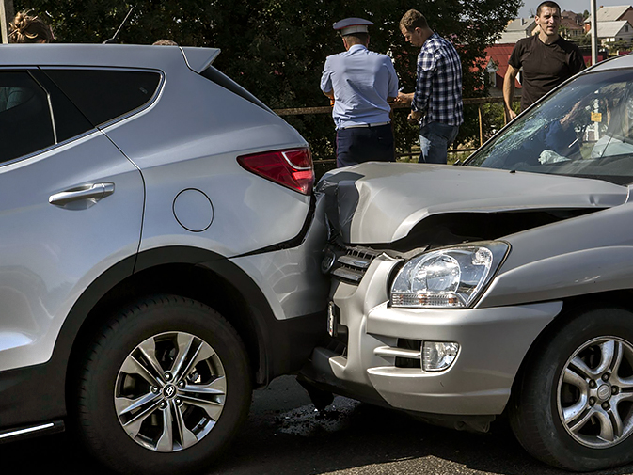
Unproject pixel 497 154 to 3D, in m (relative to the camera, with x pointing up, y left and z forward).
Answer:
(0.44, -0.96, 5.19)

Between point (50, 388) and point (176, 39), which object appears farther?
point (176, 39)

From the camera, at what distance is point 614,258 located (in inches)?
149

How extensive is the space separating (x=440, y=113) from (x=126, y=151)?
4947 mm

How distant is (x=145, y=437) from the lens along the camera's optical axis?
12.8 ft

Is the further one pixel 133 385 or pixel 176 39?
pixel 176 39

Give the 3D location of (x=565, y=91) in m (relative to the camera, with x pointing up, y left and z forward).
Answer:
(0.79, -1.35, 5.27)

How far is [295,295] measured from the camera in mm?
4163

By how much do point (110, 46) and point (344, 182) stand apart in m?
1.18

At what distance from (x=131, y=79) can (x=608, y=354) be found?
7.28ft

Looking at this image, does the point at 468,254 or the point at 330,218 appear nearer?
the point at 468,254

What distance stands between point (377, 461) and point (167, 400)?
0.92 metres

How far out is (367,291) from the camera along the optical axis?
391cm

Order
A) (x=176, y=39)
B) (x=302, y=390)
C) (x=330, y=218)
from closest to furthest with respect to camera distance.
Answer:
(x=330, y=218)
(x=302, y=390)
(x=176, y=39)

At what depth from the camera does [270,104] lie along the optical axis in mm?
29994

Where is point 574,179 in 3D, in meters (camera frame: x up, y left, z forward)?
(0.25, -1.12, 4.25)

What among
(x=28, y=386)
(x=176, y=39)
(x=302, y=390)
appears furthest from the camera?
(x=176, y=39)

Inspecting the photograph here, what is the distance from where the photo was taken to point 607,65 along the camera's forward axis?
17.1ft

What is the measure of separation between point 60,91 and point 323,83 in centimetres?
441

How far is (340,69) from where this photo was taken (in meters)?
8.00

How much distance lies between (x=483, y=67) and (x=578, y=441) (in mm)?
35363

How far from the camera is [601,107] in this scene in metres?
4.85

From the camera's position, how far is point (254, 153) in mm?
4118
